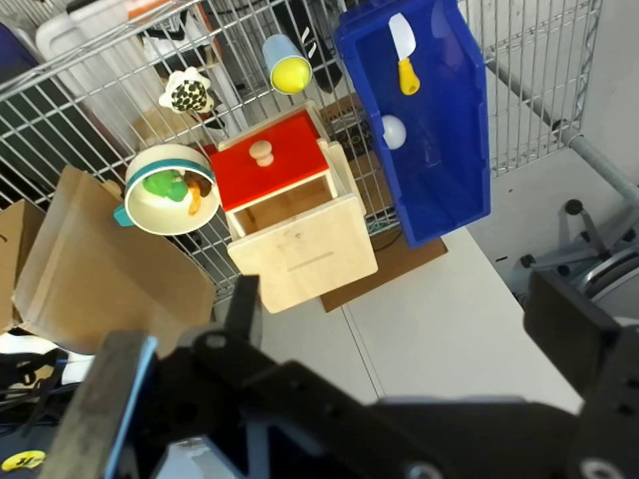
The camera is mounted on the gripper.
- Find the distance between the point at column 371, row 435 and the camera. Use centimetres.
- 7.7 centimetres
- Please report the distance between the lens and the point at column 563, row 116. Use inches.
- 35.2 inches
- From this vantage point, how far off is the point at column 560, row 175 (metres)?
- 2.173 metres
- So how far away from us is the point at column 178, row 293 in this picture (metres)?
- 0.768 metres
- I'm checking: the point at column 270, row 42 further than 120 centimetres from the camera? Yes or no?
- No
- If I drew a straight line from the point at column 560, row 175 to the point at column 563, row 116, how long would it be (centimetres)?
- 141.9 centimetres
